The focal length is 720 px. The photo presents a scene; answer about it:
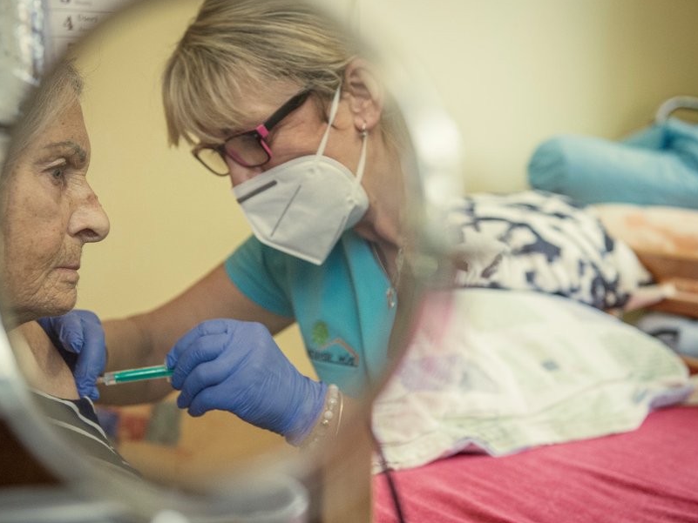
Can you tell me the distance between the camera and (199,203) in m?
0.44

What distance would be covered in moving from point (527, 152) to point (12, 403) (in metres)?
1.53

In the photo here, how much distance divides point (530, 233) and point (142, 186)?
3.11ft

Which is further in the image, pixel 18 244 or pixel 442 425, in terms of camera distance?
pixel 442 425

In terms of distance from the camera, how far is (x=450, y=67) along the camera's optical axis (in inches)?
63.2

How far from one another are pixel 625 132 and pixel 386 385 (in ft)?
5.52

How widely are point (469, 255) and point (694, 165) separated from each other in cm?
140

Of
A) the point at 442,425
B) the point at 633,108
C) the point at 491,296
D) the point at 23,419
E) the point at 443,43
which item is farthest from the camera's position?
the point at 633,108

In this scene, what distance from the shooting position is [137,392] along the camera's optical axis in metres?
0.47

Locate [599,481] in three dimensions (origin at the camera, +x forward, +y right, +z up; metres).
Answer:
(0.89, 0.30, -0.27)

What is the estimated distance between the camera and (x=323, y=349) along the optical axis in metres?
0.47

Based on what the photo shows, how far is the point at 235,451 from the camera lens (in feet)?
1.52

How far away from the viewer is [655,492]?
2.82 feet

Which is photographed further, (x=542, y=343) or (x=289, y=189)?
(x=542, y=343)

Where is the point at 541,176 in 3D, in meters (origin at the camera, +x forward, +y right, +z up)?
(1.65, 0.44, 0.19)

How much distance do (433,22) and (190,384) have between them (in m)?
1.28

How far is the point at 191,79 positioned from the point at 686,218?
1.30 meters

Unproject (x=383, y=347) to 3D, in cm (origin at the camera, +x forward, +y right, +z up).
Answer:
(45, 2, -5)

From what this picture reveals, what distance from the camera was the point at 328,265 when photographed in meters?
0.47

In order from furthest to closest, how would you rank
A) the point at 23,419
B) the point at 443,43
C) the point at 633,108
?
the point at 633,108
the point at 443,43
the point at 23,419

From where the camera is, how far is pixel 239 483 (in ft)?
1.53

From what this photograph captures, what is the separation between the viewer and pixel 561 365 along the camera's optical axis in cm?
109
